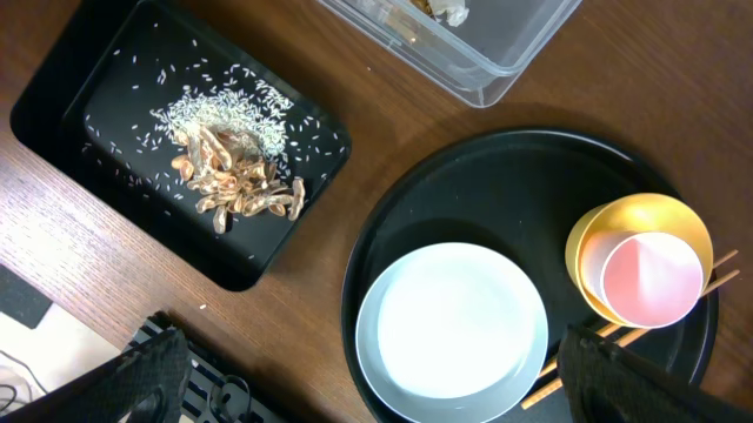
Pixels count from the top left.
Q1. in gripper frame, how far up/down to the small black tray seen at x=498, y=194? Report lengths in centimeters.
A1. The gripper's vertical error to the small black tray seen at x=498, y=194, expressed in its own frame, is 8 cm down.

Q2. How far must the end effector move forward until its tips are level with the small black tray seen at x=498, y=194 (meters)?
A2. Counting only the direction the gripper points, the small black tray seen at x=498, y=194 is ahead of the jaw tips by 0.28 m.

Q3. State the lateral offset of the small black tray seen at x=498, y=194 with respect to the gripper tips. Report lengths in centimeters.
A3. Laterally, the small black tray seen at x=498, y=194 lies away from the gripper tips by 12 cm right.

